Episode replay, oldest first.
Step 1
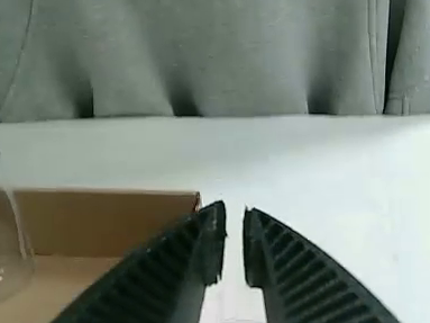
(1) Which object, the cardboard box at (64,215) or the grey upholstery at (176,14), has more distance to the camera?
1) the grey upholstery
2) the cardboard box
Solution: 1)
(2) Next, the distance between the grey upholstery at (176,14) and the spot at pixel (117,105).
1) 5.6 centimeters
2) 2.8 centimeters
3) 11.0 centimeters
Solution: 3)
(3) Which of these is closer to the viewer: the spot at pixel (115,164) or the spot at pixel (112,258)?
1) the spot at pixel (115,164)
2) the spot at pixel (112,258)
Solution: 2)
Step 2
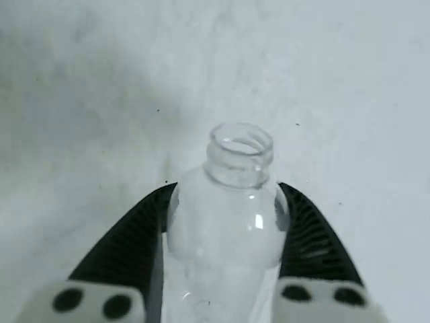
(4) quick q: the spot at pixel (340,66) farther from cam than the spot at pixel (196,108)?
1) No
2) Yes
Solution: 2)
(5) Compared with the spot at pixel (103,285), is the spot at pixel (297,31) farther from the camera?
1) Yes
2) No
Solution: 1)
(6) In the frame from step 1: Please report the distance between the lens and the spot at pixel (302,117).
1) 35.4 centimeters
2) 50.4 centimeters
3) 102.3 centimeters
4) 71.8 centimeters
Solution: 2)
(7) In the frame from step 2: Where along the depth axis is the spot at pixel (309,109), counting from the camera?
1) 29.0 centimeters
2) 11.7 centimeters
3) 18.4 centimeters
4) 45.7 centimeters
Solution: 3)
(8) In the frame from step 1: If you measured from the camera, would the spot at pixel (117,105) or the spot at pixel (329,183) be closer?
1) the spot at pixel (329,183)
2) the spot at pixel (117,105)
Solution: 1)
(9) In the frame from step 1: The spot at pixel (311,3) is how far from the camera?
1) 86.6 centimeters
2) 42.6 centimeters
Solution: 2)
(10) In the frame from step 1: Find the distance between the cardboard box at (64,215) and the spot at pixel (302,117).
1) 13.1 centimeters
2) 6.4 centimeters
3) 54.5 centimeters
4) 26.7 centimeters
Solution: 4)
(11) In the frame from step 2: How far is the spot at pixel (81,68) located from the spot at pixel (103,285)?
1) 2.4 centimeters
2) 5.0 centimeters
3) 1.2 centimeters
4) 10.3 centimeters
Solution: 4)
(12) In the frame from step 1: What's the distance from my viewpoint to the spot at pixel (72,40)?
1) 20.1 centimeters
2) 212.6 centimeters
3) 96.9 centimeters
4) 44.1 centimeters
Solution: 4)
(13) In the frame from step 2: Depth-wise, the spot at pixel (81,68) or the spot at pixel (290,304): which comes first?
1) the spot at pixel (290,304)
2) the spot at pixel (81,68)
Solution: 1)
